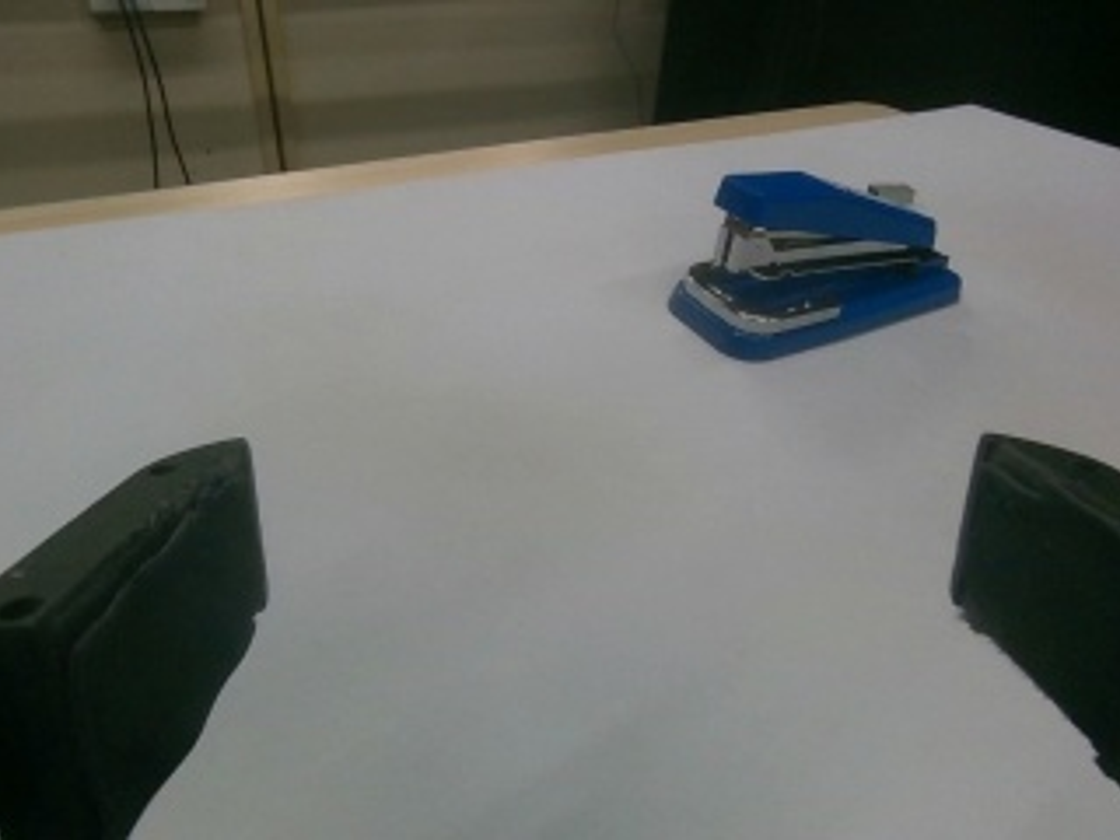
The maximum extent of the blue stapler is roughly 11.1 centimetres.
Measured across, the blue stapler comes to 6.9 centimetres.
